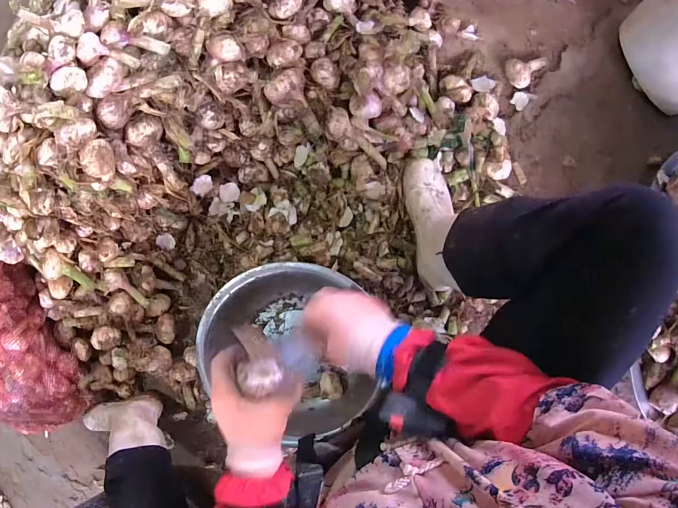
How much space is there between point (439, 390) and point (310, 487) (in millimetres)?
174

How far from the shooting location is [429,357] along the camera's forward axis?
0.367m

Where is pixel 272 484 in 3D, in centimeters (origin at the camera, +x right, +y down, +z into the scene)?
(-5.8, 23.5, 32.0)

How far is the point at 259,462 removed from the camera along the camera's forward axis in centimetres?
32.8

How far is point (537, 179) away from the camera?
683 millimetres

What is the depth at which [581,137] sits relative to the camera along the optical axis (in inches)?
26.21

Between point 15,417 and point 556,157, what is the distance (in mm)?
1315

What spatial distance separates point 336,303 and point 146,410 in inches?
21.38

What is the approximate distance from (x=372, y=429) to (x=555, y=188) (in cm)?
60.4

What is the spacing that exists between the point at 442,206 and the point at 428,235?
0.070 meters

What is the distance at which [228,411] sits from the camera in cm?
33.8

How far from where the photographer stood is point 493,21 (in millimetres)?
687

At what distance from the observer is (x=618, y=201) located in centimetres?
27.1

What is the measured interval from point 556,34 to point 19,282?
132.4 cm

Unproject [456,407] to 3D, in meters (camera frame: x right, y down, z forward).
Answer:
(0.114, 0.145, 0.321)

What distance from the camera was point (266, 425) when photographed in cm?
33.1

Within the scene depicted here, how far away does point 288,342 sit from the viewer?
68.7cm

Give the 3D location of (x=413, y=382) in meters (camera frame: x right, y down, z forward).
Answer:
(0.078, 0.131, 0.361)
